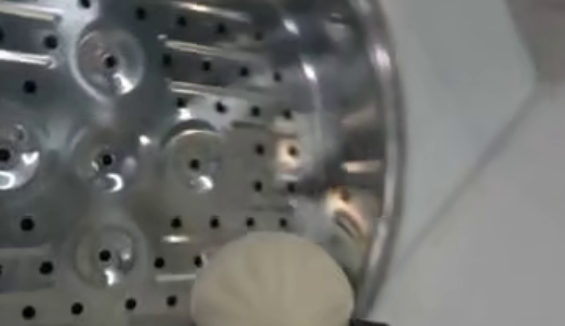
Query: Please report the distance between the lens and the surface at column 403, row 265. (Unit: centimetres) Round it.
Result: Depth: 59 centimetres.
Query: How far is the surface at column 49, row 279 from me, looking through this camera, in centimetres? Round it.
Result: Maybe 26 centimetres.
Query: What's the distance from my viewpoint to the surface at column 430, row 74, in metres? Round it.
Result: The depth is 0.62 metres.
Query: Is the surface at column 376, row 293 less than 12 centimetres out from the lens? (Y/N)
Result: N
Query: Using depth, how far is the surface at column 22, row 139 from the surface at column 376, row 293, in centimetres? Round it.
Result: Close to 21 centimetres.
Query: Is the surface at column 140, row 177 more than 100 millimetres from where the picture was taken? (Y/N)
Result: Y
